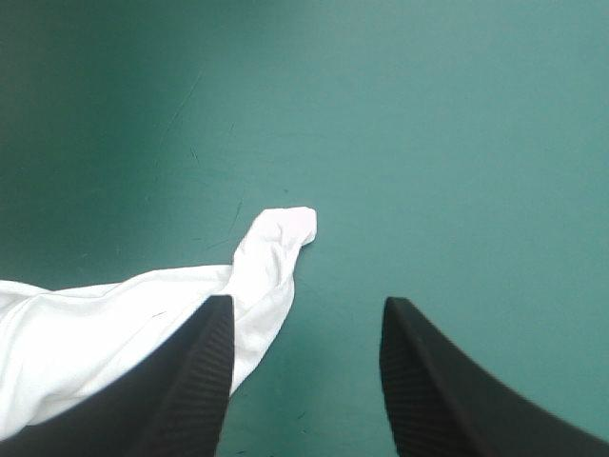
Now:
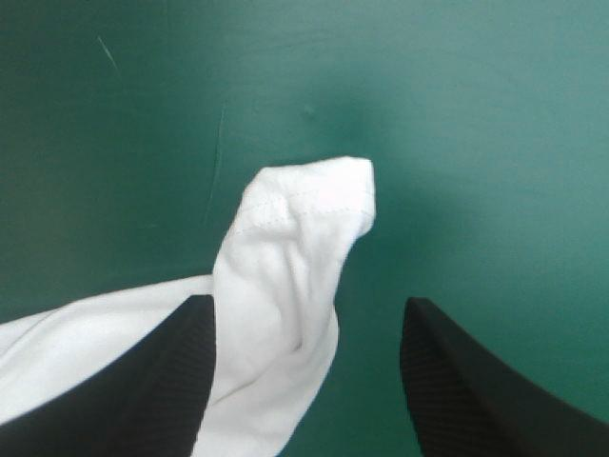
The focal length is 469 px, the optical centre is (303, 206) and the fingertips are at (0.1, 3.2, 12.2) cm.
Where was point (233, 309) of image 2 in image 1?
[243, 274]
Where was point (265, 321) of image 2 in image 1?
[259, 279]
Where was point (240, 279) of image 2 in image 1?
[248, 259]
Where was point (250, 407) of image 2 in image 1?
[245, 327]
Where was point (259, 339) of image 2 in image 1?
[257, 290]
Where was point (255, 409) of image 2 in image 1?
[247, 329]
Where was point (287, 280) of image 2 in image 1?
[272, 259]
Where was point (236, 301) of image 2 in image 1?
[245, 270]
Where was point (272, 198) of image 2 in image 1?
[269, 222]
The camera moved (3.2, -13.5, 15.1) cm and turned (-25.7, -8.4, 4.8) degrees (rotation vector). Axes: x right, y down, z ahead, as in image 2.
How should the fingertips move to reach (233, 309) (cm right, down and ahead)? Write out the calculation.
Same point in image 1: (243, 274)
Lens distortion: small
Without the rotation = (243, 274) rotated by (25.7, 8.4, -4.8) degrees = (309, 61)
Parallax in y = 61 − 309 = -248 px
Pixels from centre = 61 − 206 = -145 px
Depth = (focal length × move down − pixels from centre × move ahead) / parallax = (469 × (-13.5) − (-145) × 15.1) / (-248) = (-6331.5 − (-2189.5)) / (-248) = -4142 / (-248) = 16.7 cm
Right of the camera = (x − centre x) × depth / focal length = (233 − 303) × 16.7 / 469 = -2.5 cm
Down from the camera = (y − centre y) × depth / focal length = (309 − 206) × 16.7 / 469 = 3.7 cm
From the fingertips = (right, down, depth) − fingertips = (-2.5, 3.7, 16.7) − (0.1, 3.2, 12.2) = (-2.6, 0.5, 4.5) cm
If I closed now, would that point be between the fingertips? no
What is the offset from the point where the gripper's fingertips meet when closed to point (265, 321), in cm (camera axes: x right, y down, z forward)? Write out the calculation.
Same point in image 1: (259, 279)
Lens distortion: small
Without the rotation = (259, 279) rotated by (25.7, 8.4, -4.8) degrees = (326, 64)
Parallax in y = 64 − 321 = -257 px
Pixels from centre = 64 − 206 = -142 px
Depth = (focal length × move down − pixels from centre × move ahead) / parallax = (469 × (-13.5) − (-142) × 15.1) / (-257) = (-6331.5 − (-2144.2)) / (-257) = -4187.3 / (-257) = 16.3 cm
Right of the camera = (x − centre x) × depth / focal length = (265 − 303) × 16.3 / 469 = -1.3 cm
Down from the camera = (y − centre y) × depth / focal length = (321 − 206) × 16.3 / 469 = 4.0 cm
From the fingertips = (right, down, depth) − fingertips = (-1.3, 4.0, 16.3) − (0.1, 3.2, 12.2) = (-1.4, 0.8, 4.1) cm
If I closed now, would that point be between the fingertips? no
